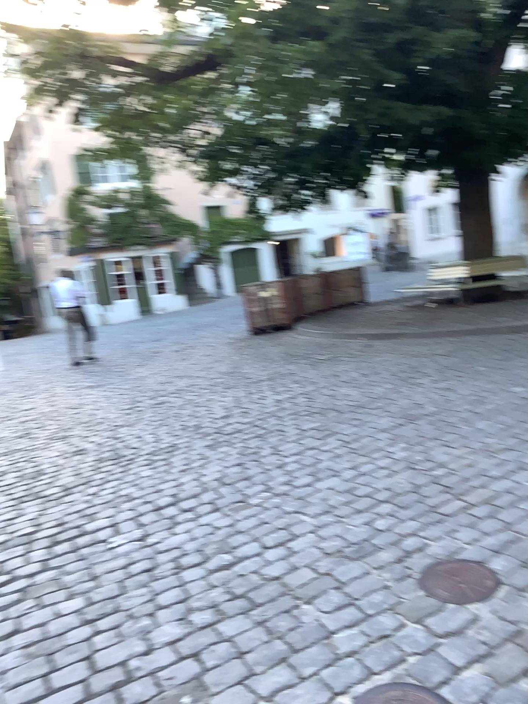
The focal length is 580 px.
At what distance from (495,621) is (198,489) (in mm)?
1988

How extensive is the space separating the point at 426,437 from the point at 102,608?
240 cm

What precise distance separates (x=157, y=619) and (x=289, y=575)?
0.57m

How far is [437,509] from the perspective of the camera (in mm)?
2891

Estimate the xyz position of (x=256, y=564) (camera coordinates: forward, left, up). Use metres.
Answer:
(2.61, 0.03, -0.98)

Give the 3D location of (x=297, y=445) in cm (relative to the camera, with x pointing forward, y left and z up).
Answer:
(414, -24, -72)

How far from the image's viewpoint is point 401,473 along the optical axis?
3.40 meters

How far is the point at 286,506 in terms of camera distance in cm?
317

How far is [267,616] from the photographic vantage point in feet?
7.23

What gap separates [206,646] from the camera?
6.84 feet

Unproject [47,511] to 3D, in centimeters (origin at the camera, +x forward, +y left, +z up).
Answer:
(356, 132, -102)

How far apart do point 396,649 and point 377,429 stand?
2418 mm

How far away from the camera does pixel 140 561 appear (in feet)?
9.15

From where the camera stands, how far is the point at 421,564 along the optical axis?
2414mm

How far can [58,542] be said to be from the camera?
312cm

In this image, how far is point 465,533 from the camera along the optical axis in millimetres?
2623
